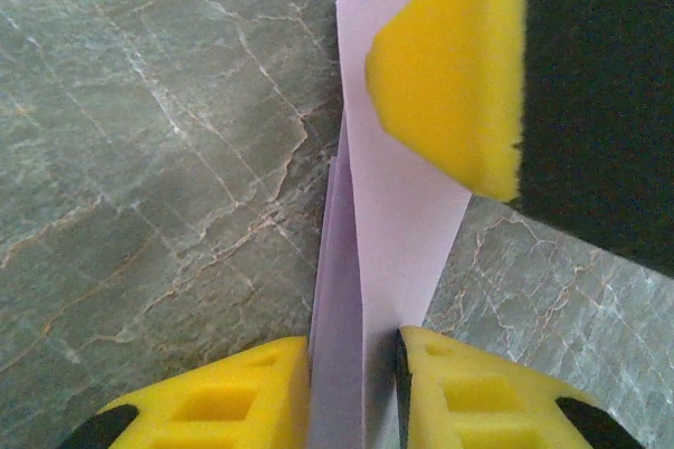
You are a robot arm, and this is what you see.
Is the paper seen at (408, 209) on the gripper's right or left side? right
Report the distance the paper seen at (408, 209) lies ahead of the fingertips along the gripper's heading. (in mm) A rough figure will do. Leave out the unit. 25
From the wrist camera's point of view, how high or low is the paper seen at (408, 209) relative to the gripper's aim? (in mm) A rough figure will do. up: 21
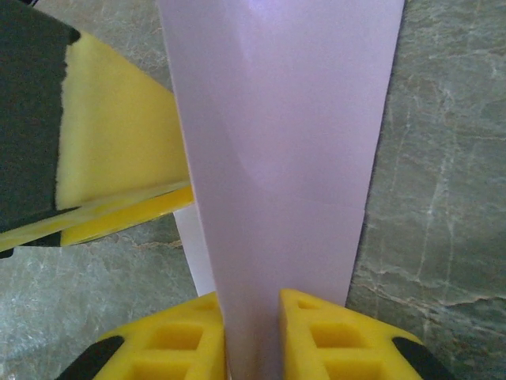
Report the distance the lilac paper seen at (280, 81) lies ahead of the fingertips along the gripper's heading. (in mm) A rough figure will do. Leave out the unit. 60
From the wrist camera's point of view, how high or low is the lilac paper seen at (280, 81) relative to the gripper's aim? (in mm) A rough figure will do. up: 57
